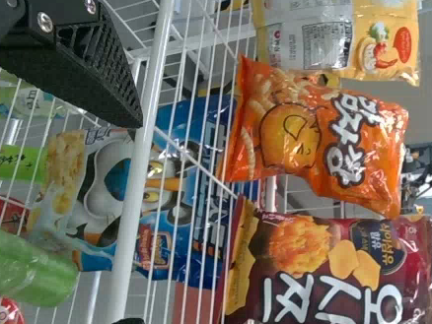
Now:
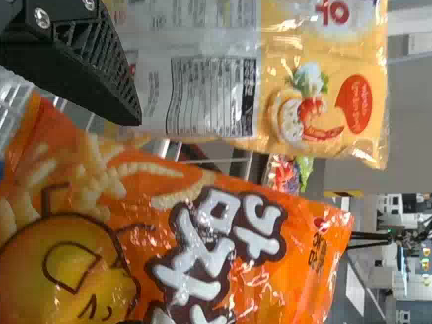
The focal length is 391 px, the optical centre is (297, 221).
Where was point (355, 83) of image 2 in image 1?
[402, 32]
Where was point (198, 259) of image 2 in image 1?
[348, 122]
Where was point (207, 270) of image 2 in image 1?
[352, 128]
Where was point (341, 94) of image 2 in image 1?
[395, 39]
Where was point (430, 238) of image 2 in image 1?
[428, 182]
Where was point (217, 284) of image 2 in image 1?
[357, 135]
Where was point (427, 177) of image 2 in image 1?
[420, 129]
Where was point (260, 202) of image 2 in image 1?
[365, 99]
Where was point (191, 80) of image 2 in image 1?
[315, 37]
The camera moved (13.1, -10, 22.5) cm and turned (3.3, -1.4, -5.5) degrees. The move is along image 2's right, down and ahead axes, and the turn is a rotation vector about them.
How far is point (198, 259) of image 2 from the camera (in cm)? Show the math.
In image 1: (348, 122)
Lens distortion: small
Corrected for the turn = (348, 122) rotated by (-3.3, 1.4, 5.5) degrees = (365, 151)
Shift in x = 365 - 198 = 167 px
Pixels from centre = 365 - 297 = 68 px
Depth = (focal length * move right - pixels from centre * move ahead) / shift = (391 * 13.1 - 68 * 22.5) / 167 = (5122.1 - 1530) / 167 = 3592.1 / 167 = 21.5 cm
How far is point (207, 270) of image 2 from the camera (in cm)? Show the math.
In image 1: (352, 128)
Lens distortion: small
Corrected for the turn = (352, 128) rotated by (-3.3, 1.4, 5.5) degrees = (369, 157)
Shift in x = 369 - 207 = 162 px
Pixels from centre = 369 - 297 = 72 px
Depth = (focal length * move right - pixels from centre * move ahead) / shift = (391 * 13.1 - 72 * 22.5) / 162 = (5122.1 - 1620) / 162 = 3502.1 / 162 = 21.6 cm
